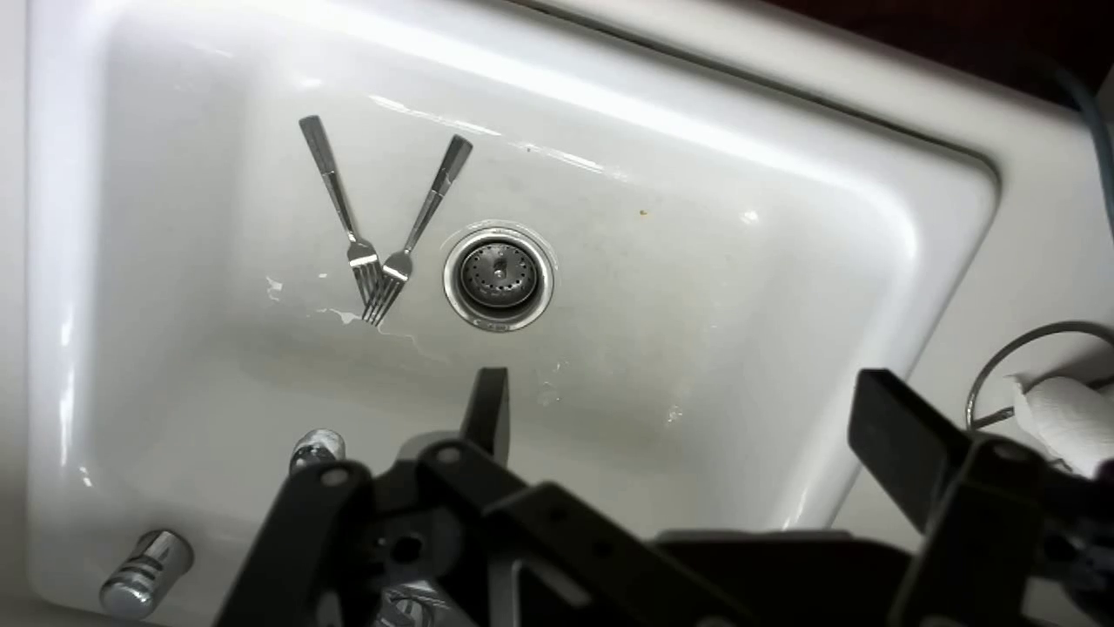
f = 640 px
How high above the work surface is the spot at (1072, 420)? approximately 4.1 centimetres
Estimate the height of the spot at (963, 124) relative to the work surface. approximately 0.0 centimetres
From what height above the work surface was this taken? approximately 44.8 centimetres
